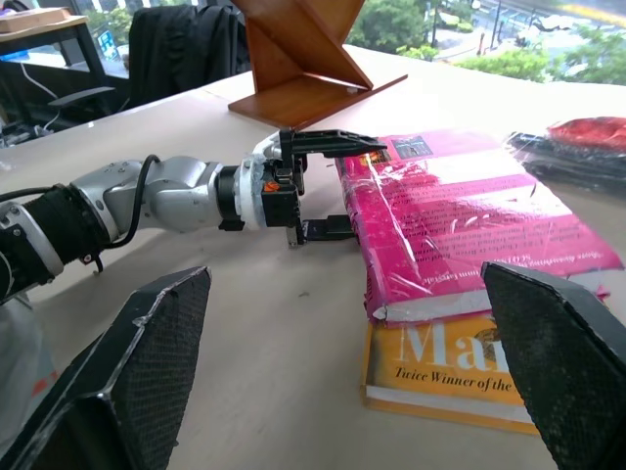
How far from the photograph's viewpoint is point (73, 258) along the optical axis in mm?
295

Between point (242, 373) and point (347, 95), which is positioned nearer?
point (242, 373)

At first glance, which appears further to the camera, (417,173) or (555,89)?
(555,89)

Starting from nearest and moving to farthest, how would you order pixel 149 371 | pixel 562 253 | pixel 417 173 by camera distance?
pixel 149 371 → pixel 562 253 → pixel 417 173

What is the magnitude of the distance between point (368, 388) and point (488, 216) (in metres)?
0.142

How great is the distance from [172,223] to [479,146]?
0.285 meters

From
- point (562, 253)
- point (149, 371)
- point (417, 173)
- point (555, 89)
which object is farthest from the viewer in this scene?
point (555, 89)

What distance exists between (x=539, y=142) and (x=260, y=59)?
462 millimetres

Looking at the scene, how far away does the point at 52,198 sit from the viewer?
0.934 ft

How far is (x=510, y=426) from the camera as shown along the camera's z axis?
0.682 ft

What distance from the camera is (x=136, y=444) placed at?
0.204 ft

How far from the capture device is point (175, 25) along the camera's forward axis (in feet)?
2.988

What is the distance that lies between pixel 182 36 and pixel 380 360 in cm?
94.3

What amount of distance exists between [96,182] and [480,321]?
298 mm

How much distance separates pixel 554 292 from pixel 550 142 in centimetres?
40.2

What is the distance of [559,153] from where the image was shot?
15.31 inches

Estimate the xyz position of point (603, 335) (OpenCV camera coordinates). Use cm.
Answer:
(4.9, 1.7, 6.3)

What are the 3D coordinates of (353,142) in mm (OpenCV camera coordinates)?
(38, -77, 320)

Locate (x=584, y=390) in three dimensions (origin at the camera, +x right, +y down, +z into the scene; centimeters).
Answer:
(4.7, 2.6, 6.5)

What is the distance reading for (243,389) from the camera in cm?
24.8

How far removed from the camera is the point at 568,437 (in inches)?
2.68

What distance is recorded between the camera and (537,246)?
0.241 metres
